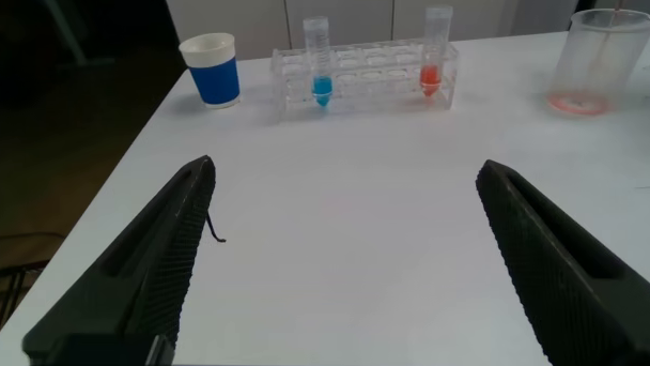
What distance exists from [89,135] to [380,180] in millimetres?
2197

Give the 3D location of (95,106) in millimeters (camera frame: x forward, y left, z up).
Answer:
(2252, 1542, 514)

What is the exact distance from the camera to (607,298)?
67 mm

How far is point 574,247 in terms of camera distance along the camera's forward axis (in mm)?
81

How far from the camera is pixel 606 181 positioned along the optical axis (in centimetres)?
34.8

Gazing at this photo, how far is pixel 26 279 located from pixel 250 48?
3.691 ft

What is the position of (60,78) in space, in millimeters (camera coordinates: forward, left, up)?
(2641, 2099, 827)

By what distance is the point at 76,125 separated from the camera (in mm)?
2076

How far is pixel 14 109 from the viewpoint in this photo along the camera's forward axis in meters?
2.30

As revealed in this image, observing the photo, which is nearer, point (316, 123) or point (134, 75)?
point (316, 123)

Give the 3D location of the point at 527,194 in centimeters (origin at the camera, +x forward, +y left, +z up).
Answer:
(9.7, -5.6, -0.3)

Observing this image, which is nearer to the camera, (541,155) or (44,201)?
(541,155)

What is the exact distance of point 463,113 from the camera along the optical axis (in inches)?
18.07

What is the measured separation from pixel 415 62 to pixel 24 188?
2.03m

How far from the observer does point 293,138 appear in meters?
0.44

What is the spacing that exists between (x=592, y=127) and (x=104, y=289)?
1.674 ft

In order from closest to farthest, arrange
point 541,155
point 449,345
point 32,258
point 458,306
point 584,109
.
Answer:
point 449,345, point 458,306, point 541,155, point 584,109, point 32,258

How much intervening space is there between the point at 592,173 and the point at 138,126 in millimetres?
2183

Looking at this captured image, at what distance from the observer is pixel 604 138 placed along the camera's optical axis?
39.9 cm

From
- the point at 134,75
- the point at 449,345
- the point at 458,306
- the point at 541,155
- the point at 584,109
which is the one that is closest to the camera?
the point at 449,345

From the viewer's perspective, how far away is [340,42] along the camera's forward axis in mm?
1355

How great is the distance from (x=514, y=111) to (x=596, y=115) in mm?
91

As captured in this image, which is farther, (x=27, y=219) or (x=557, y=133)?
(x=27, y=219)
